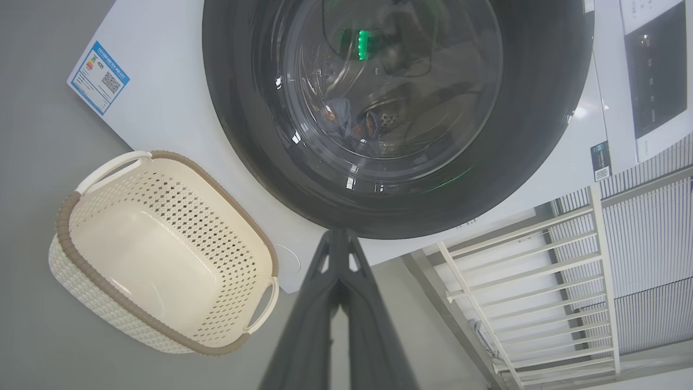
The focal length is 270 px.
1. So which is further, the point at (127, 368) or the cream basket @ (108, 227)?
the cream basket @ (108, 227)
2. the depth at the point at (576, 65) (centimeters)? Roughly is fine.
29 centimeters
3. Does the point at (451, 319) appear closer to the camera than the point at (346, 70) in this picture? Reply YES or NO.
NO
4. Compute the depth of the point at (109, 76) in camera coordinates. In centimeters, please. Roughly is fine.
41 centimeters
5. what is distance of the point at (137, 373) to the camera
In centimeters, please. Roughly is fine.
38 centimeters
